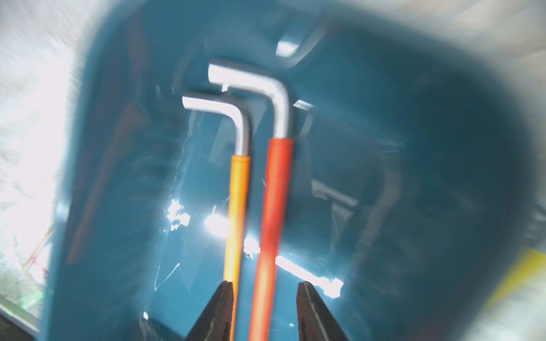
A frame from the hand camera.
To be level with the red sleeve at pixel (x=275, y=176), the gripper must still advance 4.2 cm.
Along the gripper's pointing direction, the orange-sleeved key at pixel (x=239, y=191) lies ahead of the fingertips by 4.6 cm.
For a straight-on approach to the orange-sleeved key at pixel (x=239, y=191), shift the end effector 1.9 cm to the left and 2.4 cm up.
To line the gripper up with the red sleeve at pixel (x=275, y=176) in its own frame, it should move 0.5 cm to the right and 3.7 cm up.
